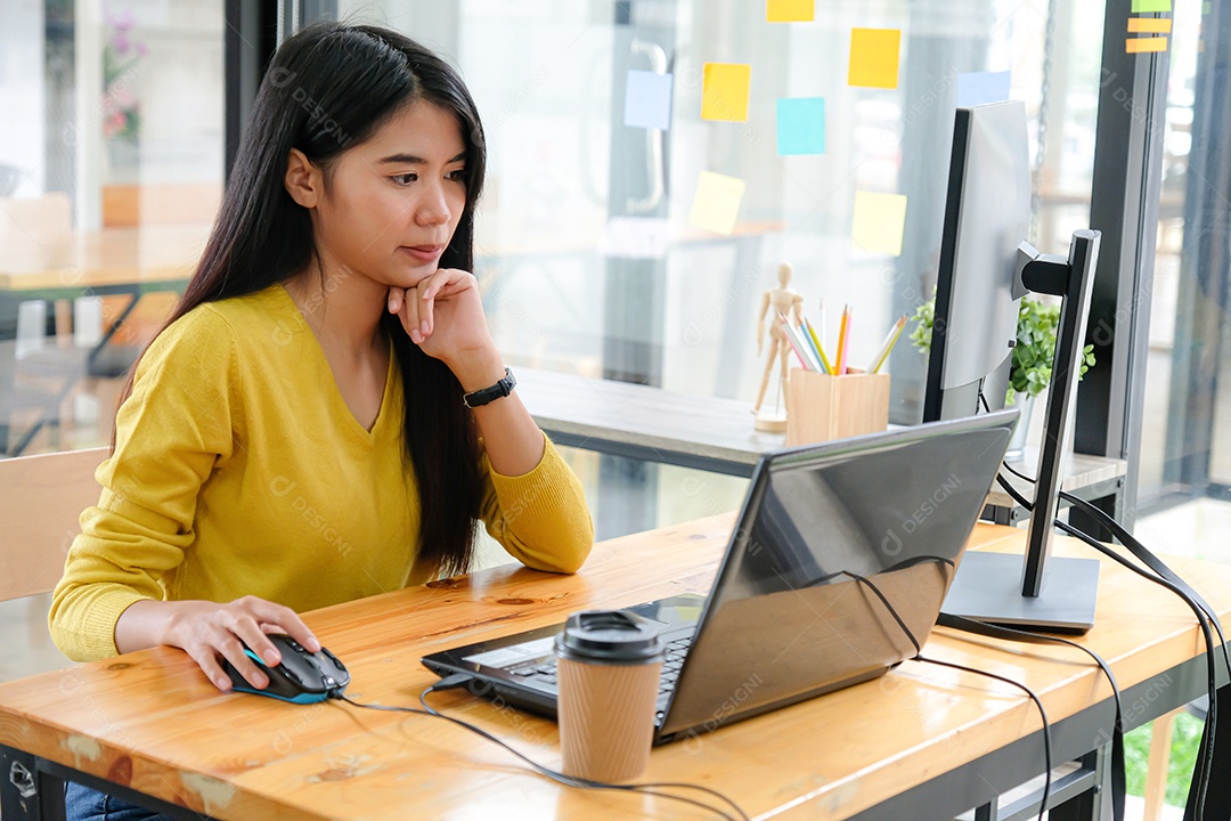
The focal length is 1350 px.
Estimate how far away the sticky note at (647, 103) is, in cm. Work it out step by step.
Opposite edges: (647, 71), (647, 129)
Actual size parallel to the image plane ~ 11.5 cm
Size in the image = 129 - 71 = 58 px
Distance from the camera = focal length * actual size / size in the image = 1350 * 11.5 / 58 = 267.7 cm
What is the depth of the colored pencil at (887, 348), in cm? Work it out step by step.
Opposite edges: (906, 314), (870, 374)
Actual size parallel to the image plane ~ 10.5 cm
Size in the image = sqrt((906 - 870)**2 + (374 - 314)**2) = 70 px
Distance from the camera = focal length * actual size / size in the image = 1350 * 10.5 / 70 = 202.5 cm
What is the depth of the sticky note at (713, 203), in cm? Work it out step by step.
Opposite edges: (725, 174), (709, 233)
Actual size parallel to the image plane ~ 11.9 cm
Size in the image = sqrt((725 - 709)**2 + (233 - 174)**2) = 61 px
Distance from the camera = focal length * actual size / size in the image = 1350 * 11.9 / 61 = 263.4 cm
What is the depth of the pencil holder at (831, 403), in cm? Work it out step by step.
Opposite edges: (786, 411), (888, 411)
Actual size parallel to the image plane ~ 15.1 cm
Size in the image = 888 - 786 = 102 px
Distance from the camera = focal length * actual size / size in the image = 1350 * 15.1 / 102 = 199.9 cm
